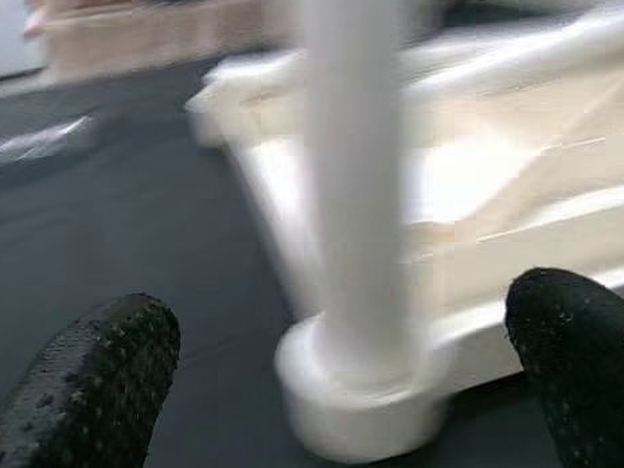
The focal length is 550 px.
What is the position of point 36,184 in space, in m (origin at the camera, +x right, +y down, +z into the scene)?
(-0.218, -0.039, 0.435)

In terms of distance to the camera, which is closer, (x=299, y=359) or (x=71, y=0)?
(x=299, y=359)

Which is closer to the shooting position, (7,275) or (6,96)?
(7,275)

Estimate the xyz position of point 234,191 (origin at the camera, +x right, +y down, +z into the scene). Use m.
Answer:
(-0.054, -0.029, 0.384)

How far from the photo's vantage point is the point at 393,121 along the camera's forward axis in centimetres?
13.8

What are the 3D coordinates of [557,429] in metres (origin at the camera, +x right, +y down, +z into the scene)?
(0.038, 0.031, 0.085)

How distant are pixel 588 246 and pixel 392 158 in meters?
0.144

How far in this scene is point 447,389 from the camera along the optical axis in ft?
0.667

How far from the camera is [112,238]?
35.2 centimetres

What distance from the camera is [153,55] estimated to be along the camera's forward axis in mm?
1123

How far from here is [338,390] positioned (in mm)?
179

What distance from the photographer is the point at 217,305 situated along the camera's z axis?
281 millimetres

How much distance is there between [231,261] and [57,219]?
0.500ft

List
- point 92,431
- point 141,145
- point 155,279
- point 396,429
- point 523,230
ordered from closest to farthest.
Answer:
point 92,431
point 396,429
point 523,230
point 155,279
point 141,145

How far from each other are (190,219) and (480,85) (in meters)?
0.237

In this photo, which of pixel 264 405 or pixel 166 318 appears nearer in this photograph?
pixel 166 318

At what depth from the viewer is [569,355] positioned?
81 mm

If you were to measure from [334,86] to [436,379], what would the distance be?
4.26 inches

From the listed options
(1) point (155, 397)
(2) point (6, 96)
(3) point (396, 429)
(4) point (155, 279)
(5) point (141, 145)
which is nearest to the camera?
(1) point (155, 397)

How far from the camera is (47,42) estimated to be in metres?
1.051

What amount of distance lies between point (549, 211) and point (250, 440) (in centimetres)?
19.0

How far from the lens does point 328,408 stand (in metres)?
0.185

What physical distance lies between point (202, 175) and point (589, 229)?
26.8 centimetres
